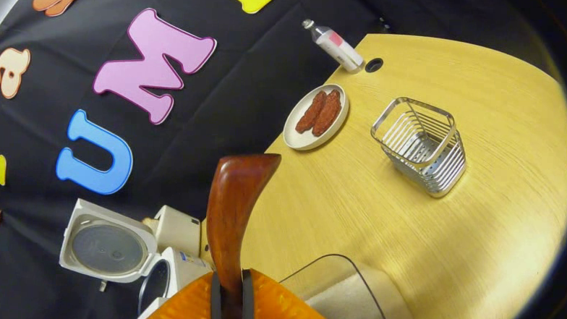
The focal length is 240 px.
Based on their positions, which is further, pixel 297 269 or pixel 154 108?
pixel 154 108

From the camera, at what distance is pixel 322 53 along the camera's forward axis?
72.4 centimetres

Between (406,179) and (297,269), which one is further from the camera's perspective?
(297,269)

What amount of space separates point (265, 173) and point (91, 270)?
62.2 cm

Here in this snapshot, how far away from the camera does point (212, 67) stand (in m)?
0.65

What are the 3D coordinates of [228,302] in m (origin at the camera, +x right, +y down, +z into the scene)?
(-0.026, 0.090, 0.104)

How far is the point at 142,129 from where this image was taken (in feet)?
2.16

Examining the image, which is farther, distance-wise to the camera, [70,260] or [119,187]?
[119,187]

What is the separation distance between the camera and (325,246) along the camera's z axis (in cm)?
35.2

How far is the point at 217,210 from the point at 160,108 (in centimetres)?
69.1

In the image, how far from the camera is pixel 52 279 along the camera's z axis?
50.0cm

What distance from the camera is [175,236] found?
0.60 metres

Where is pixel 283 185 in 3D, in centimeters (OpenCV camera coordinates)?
(0.2, 6.9, 54.6)

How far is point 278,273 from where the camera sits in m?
0.39

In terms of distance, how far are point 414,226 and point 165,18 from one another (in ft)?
2.75

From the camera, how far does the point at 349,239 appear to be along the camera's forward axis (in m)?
0.33

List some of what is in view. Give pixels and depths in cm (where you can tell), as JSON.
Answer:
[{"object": "wooden spoon", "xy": [233, 207], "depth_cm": 10.0}, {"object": "bench", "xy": [489, 251]}, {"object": "clear rice container", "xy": [346, 299]}, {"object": "wire chopstick holder", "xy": [421, 146]}]

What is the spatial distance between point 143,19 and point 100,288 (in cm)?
124.2
